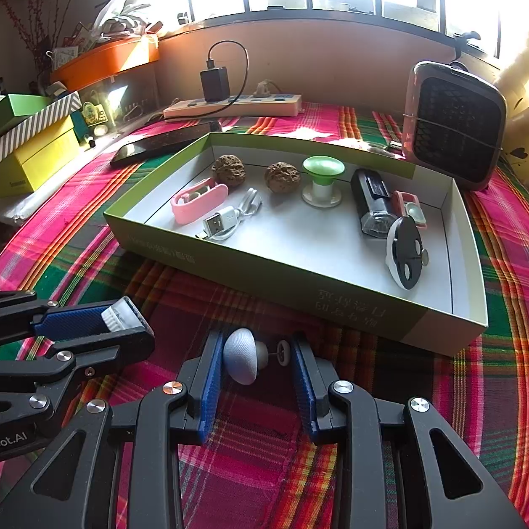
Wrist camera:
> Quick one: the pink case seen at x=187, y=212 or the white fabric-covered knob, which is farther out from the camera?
Probably the pink case.
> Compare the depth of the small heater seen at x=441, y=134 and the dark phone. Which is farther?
The dark phone.
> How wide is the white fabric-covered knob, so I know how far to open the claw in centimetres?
Somewhere near 1.8 cm.
